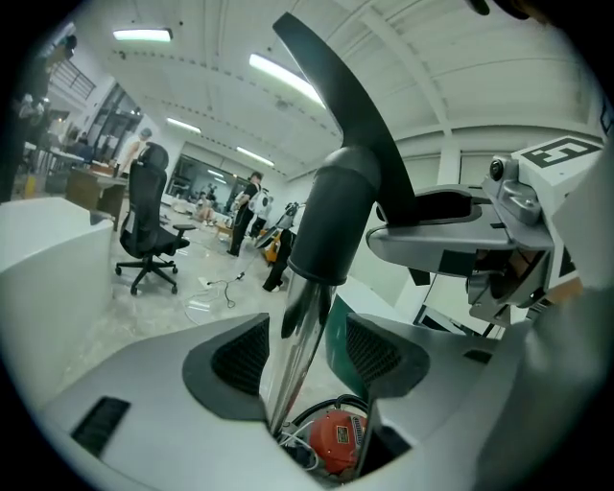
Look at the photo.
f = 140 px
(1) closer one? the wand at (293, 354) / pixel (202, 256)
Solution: Pretty sure it's the wand at (293, 354).
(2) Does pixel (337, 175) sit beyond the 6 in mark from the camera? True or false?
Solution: false
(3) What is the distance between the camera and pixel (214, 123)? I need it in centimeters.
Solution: Roughly 288.8 cm.
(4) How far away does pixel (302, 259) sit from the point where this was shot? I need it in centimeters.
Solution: It's about 9.1 cm away.
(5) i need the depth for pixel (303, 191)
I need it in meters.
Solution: Depth: 4.074 m.
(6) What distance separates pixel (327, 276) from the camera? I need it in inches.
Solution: 3.5 in.
